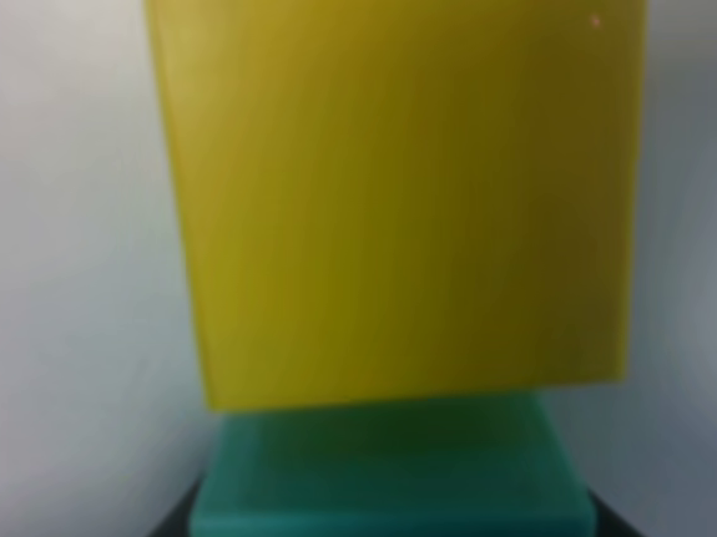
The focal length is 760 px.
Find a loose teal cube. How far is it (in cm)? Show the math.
Location: (392, 511)
Endpoints: (197, 495), (587, 495)
Span in pixels = 587 - 197 = 390 px
Real span ~ 4.4 cm
Depth = focal length * real span / span in pixels = 760 * 4.4 / 390 = 8.6 cm
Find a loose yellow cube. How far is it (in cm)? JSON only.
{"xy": [398, 201], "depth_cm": 7.9}
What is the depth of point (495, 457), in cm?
9.2
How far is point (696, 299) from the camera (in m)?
0.114
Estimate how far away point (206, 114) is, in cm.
7.5
